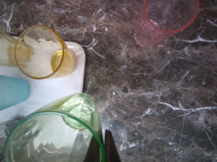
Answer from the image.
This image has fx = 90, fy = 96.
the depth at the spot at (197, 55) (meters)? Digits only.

0.250

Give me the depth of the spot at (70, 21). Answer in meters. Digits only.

0.239

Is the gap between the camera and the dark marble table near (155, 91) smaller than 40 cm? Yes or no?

yes

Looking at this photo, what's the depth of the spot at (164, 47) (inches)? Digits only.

9.7

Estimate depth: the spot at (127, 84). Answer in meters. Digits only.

0.242

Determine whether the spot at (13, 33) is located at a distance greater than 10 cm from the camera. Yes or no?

yes

